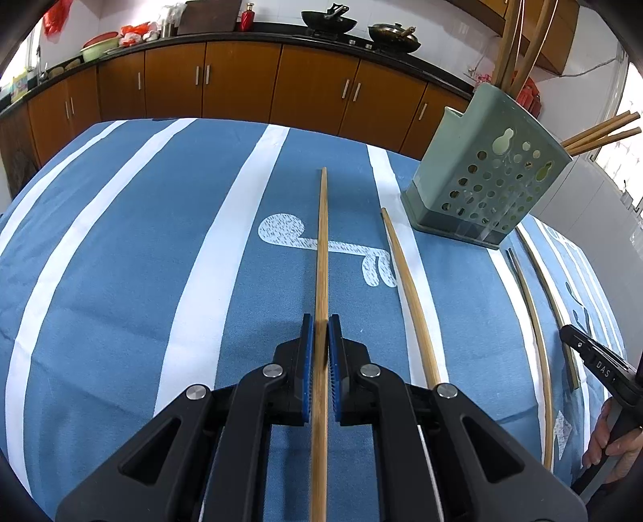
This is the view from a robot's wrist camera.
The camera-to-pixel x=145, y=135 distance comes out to 22 centimeters.
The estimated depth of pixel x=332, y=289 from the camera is 15 centimeters.
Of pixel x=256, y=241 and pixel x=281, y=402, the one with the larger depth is pixel x=256, y=241.
